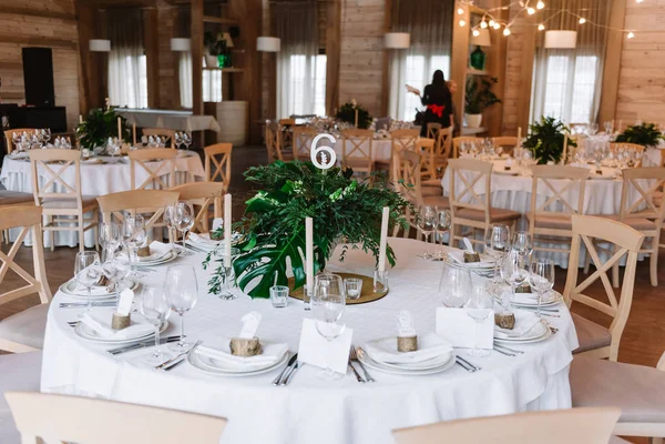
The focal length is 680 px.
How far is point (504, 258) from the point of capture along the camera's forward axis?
2633mm

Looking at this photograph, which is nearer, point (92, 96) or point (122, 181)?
point (122, 181)

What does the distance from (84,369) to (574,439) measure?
140 cm

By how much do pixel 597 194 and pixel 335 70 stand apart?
8.77 m

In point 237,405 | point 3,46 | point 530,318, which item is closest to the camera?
point 237,405

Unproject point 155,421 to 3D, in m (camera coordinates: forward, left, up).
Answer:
(1.32, 0.34, -0.39)

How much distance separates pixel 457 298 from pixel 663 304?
3.68 metres

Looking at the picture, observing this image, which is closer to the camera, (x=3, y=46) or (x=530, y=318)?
(x=530, y=318)

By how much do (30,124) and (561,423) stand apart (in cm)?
1324

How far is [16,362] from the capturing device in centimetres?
265

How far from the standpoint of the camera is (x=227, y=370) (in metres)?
1.89

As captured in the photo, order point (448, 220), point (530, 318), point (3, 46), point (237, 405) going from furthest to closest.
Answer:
point (3, 46) → point (448, 220) → point (530, 318) → point (237, 405)

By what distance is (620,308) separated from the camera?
300cm

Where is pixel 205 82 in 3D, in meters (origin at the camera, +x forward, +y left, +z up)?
(17.39, 3.23, 3.54)

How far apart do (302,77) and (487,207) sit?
38.5 feet

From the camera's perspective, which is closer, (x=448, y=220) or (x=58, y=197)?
(x=448, y=220)

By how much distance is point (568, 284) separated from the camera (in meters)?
3.27

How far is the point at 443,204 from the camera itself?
6363mm

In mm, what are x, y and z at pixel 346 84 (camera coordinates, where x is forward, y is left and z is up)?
(14273, -290, 2861)

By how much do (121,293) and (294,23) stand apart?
15044mm

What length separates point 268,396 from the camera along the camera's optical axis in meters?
1.81

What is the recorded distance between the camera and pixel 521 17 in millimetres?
12047

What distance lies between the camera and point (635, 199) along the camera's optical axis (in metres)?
5.98
